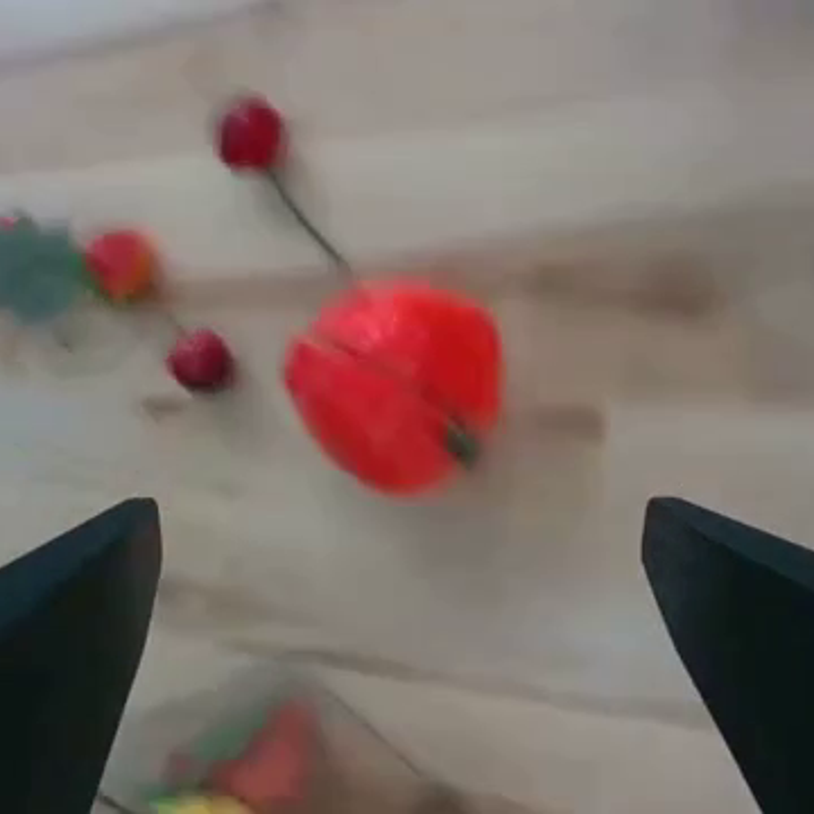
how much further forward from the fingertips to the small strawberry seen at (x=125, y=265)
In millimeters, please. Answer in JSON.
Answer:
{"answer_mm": 168}
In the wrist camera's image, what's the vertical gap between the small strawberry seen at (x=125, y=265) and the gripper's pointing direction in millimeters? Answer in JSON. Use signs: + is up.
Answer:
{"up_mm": 9}
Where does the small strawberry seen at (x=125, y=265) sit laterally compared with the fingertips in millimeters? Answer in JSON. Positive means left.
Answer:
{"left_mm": 93}
